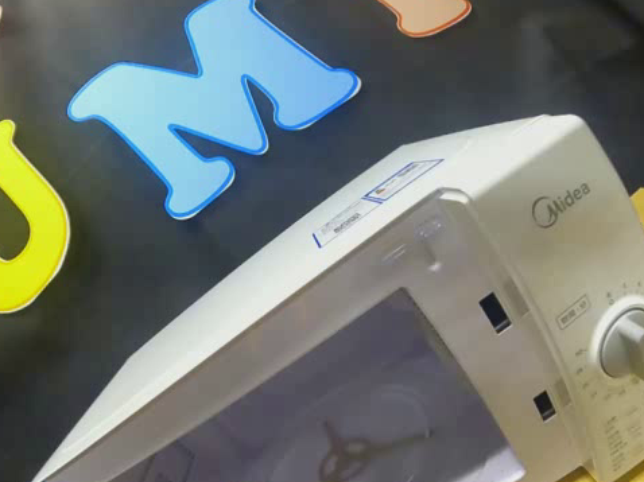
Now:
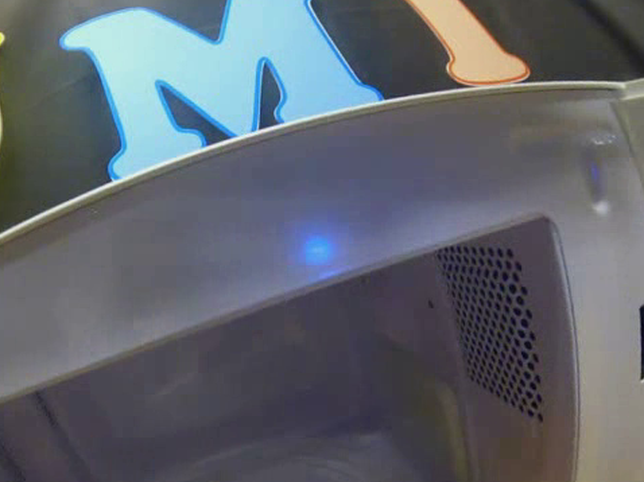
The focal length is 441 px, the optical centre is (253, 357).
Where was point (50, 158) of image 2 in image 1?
[114, 213]
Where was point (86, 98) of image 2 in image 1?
[118, 157]
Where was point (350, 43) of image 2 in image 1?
[308, 34]
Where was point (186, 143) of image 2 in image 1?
[218, 171]
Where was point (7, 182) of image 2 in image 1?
[88, 241]
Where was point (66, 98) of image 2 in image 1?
[100, 162]
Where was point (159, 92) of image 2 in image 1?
[175, 134]
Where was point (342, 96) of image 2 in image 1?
[324, 87]
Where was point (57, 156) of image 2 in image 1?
[119, 211]
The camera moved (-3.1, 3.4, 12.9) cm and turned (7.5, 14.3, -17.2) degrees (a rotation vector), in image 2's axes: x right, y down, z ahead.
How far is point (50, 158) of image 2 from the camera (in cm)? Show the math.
In image 1: (114, 213)
Lens distortion: too large to triangulate
Depth by eye ≈ 43.2 cm
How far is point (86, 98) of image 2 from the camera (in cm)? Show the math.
In image 1: (118, 157)
Lens distortion: too large to triangulate
Depth by eye ≈ 41.8 cm
